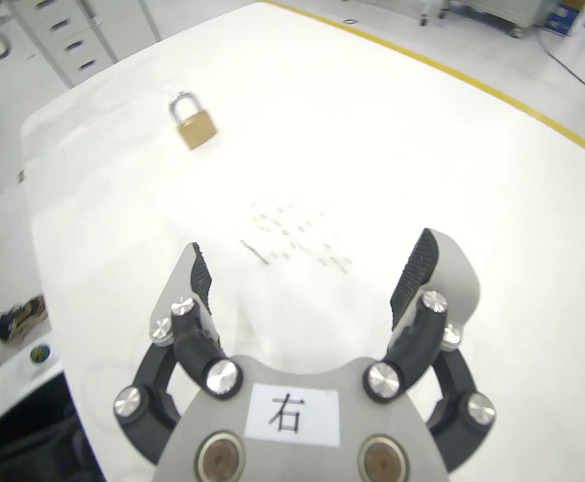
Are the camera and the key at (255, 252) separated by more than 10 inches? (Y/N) N.
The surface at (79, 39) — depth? 1187 millimetres.
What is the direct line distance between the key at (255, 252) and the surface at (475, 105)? 345 millimetres.
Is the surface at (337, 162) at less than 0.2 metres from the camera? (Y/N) N.
